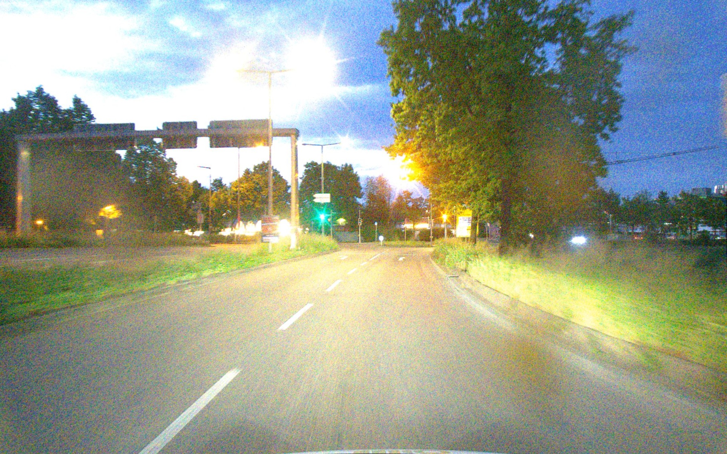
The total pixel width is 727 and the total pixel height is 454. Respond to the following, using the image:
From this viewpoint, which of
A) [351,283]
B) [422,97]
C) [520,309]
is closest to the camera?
[520,309]

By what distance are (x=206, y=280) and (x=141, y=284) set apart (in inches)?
147

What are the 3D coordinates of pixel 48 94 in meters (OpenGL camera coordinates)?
(-30.39, 11.66, -57.89)

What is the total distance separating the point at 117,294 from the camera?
11.2 meters

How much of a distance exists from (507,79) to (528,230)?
5631 centimetres

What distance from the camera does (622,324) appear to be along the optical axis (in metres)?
7.20

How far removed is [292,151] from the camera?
3612 cm

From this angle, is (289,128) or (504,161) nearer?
(504,161)

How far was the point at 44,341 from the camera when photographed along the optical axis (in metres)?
7.84

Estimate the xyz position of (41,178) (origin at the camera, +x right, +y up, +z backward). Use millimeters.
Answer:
(-28963, 3744, -53920)

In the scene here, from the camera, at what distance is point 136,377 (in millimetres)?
6239

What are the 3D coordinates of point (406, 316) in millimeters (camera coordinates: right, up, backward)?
(653, -1569, -10866)

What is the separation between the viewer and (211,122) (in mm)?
37902

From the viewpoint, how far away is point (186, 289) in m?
14.5

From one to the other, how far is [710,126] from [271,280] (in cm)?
1335

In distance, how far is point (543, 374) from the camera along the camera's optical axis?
6.52 m

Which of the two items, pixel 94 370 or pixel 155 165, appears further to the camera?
pixel 155 165

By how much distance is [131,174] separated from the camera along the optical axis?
221 ft

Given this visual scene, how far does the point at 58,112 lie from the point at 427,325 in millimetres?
56627

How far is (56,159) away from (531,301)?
2393 inches

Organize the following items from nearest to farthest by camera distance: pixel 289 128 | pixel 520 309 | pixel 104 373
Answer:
pixel 104 373 → pixel 520 309 → pixel 289 128

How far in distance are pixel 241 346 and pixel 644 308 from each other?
4914mm
